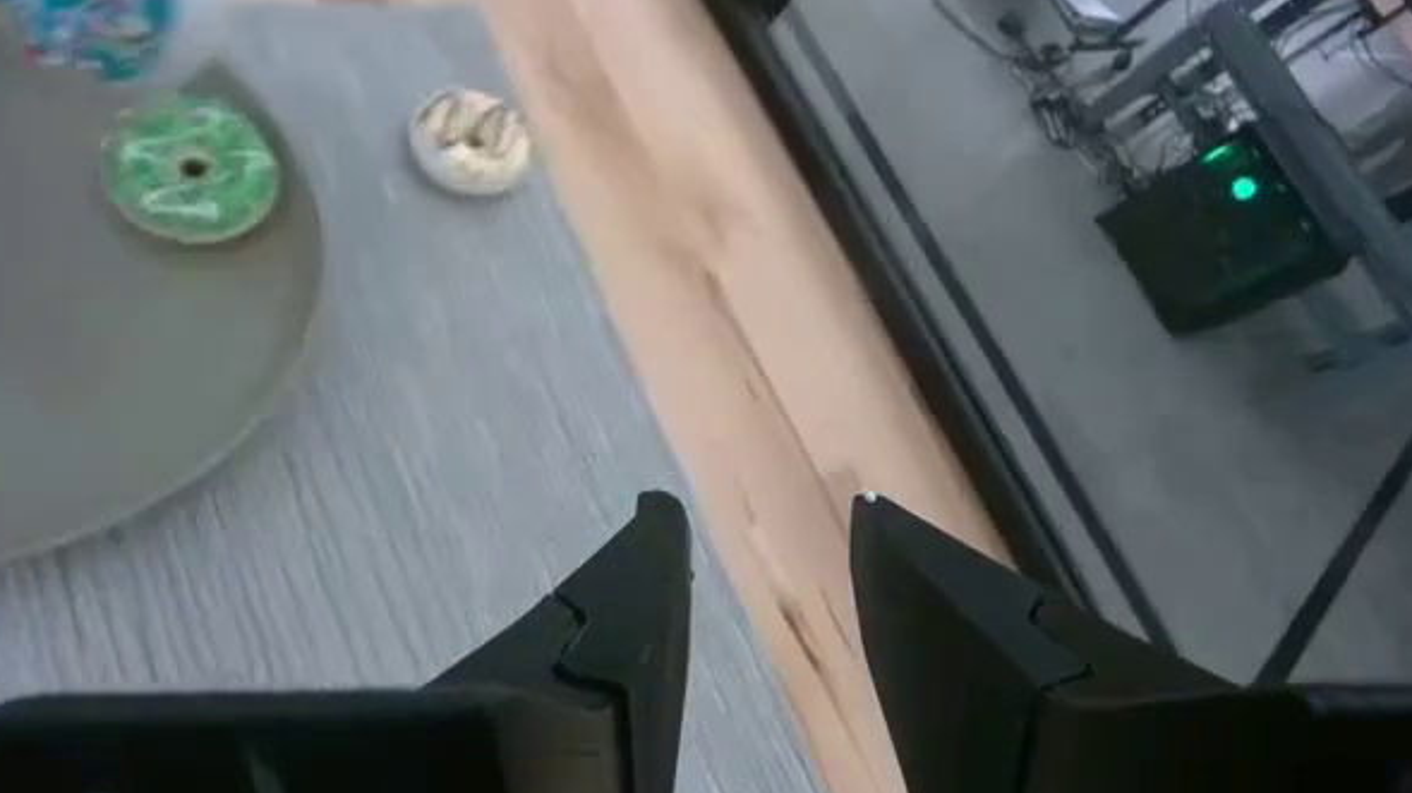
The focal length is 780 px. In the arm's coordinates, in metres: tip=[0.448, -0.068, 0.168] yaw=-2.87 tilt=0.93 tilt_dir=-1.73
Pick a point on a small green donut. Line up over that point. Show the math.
Small green donut: at (188, 168)
Spot straight below the gripper: (452, 661)
Gap right in the image: about -0.111 m
Gap up in the image: about 0.142 m
Image right, in the arm's axes = (cos(yaw), sin(yaw)) = (cos(-2.87), sin(-2.87)) = (-0.963, -0.268)
Image up, in the arm's axes = (-sin(yaw), cos(yaw)) = (0.268, -0.963)
Move = gap right * image right + gap up * image up = -0.111 * (-0.963, -0.268) + 0.142 * (0.268, -0.963) = (0.145, -0.107) m
New position = tip + move = (0.448, -0.068) + (0.145, -0.107) = (0.593, -0.175) m
Distance to move = sqrt(0.145^2 + (-0.107)^2) = 0.180 m
Already lined up (within 0.02 m)? 0.180 >= 0.02, so no
